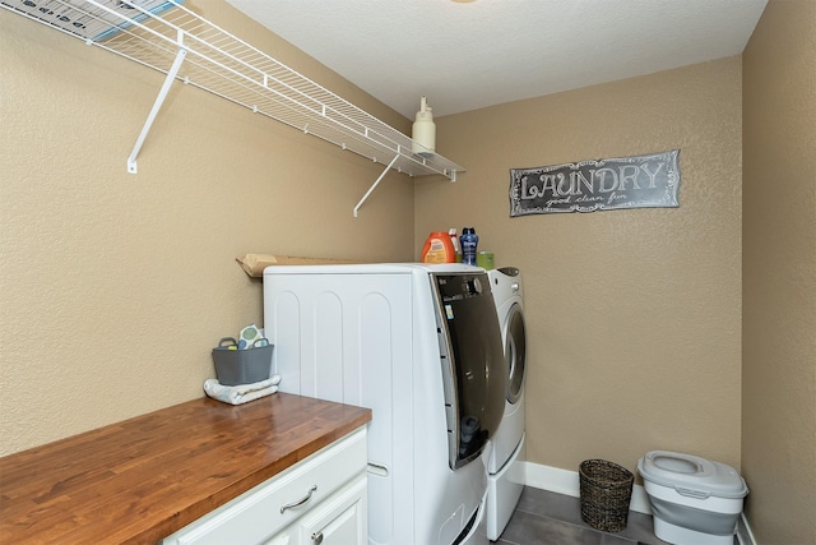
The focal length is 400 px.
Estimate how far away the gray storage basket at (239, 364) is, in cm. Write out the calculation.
Edges: (212, 359), (272, 359)
Real size ≈ 22.4 cm
Apparent size = 272 − 212 = 60 px
Depth = focal length × real size ÷ apparent size = 400 × 22.4 ÷ 60 = 149.3 cm
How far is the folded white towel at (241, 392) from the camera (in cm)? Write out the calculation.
Edges: (204, 392), (278, 388)
Real size ≈ 27.0 cm
Apparent size = √((278 − 204)² + (392 − 388)²) = 74 px
Depth = focal length × real size ÷ apparent size = 400 × 27.0 ÷ 74 = 145.9 cm
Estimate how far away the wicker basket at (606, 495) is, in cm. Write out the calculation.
Edges: (607, 460), (607, 532)
Real size ≈ 38.2 cm
Apparent size = 532 − 460 = 72 px
Depth = focal length × real size ÷ apparent size = 400 × 38.2 ÷ 72 = 212.2 cm
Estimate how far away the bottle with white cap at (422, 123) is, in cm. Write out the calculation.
Edges: (425, 96), (423, 156)
Real size ≈ 37.1 cm
Apparent size = √((425 − 423)² + (156 − 96)²) = 60 px
Depth = focal length × real size ÷ apparent size = 400 × 37.1 ÷ 60 = 247.3 cm
